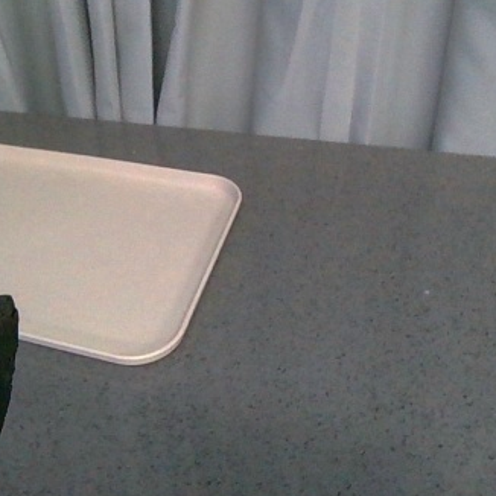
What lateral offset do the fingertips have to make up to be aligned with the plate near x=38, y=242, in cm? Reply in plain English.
Seen from the wrist camera, the plate near x=38, y=242 is offset from the fingertips by 16.0 centimetres to the left.
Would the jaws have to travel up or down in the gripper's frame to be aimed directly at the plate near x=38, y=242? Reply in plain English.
In the gripper frame, pointing straight at the plate near x=38, y=242 requires the gripper to move down.
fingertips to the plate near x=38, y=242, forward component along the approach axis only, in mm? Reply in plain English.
The forward offset of the plate near x=38, y=242 from the gripper's fingertips along the gripper's axis is 335 millimetres.
